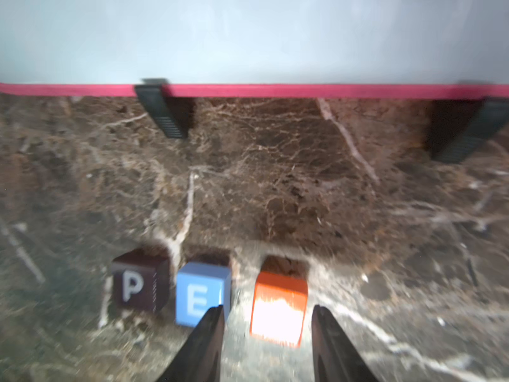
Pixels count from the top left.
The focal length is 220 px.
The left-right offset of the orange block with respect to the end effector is 0.3 in to the right.
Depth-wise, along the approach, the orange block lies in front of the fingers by 0.8 in.
